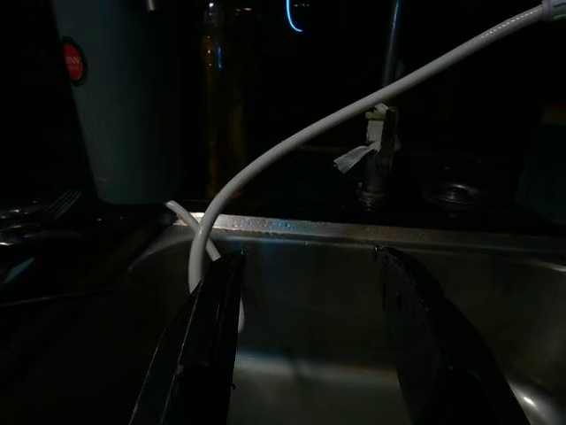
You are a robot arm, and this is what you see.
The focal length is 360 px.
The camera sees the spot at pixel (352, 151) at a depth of 42.4 cm.
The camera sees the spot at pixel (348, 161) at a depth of 42.7 cm.
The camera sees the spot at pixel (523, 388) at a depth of 42.7 cm.
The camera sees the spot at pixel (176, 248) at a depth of 40.8 cm.
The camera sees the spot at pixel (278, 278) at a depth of 43.8 cm.
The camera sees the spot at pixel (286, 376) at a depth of 46.6 cm.
